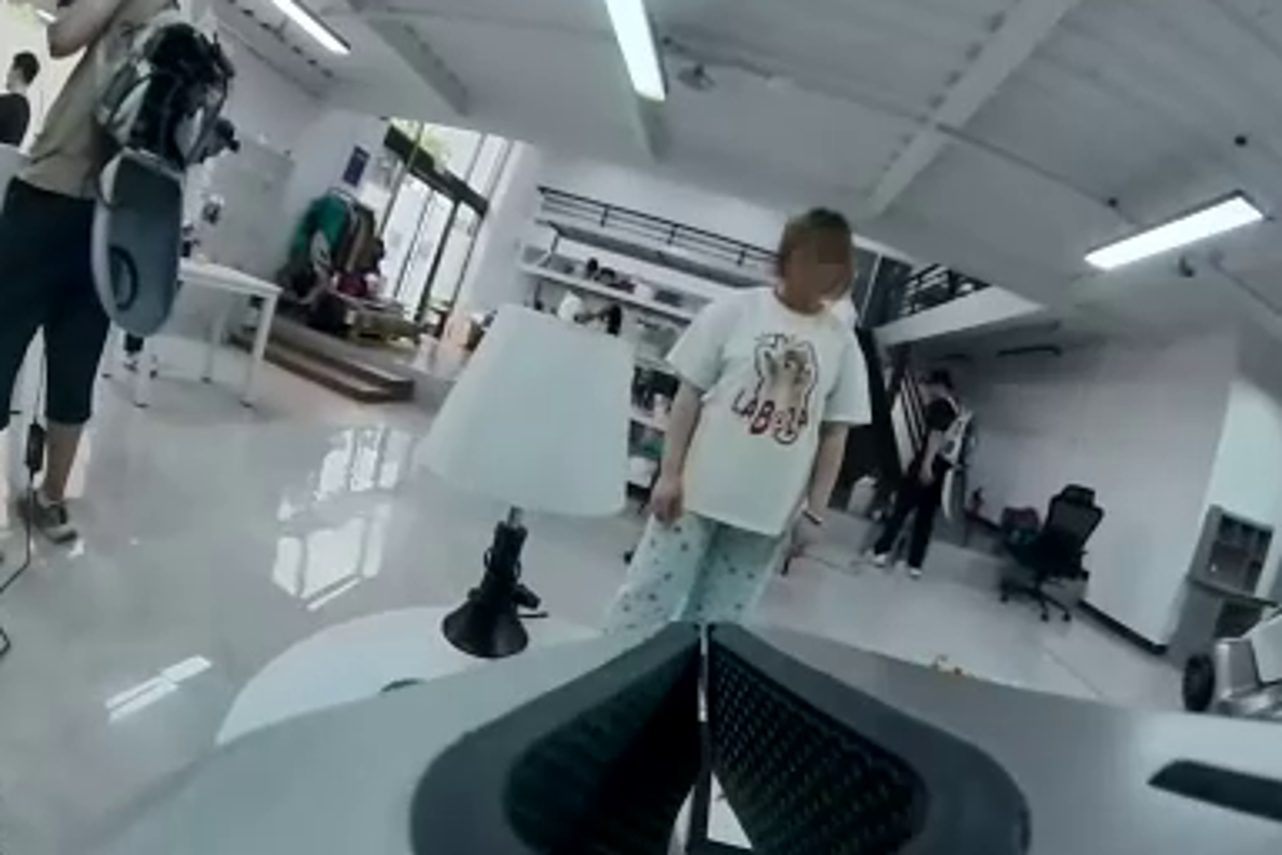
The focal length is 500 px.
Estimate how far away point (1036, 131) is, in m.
2.335
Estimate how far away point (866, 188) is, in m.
3.800
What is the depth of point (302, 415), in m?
2.802
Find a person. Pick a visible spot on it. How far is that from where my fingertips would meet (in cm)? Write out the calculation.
Where the fingertips would meet: at (733, 613), depth: about 11.0 cm
Person: at (752, 409), depth: about 123.8 cm
Forward = object depth - fingertip depth = 123.8 - 11.0 = 112.8 cm
Right of the fingertips: about 12.5 cm
Down from the fingertips: about 1.5 cm
Straight-line distance = sqrt(forward^2 + right^2 + down^2) = sqrt(112.8^2 + 12.5^2 + 1.5^2) = 113.5 cm
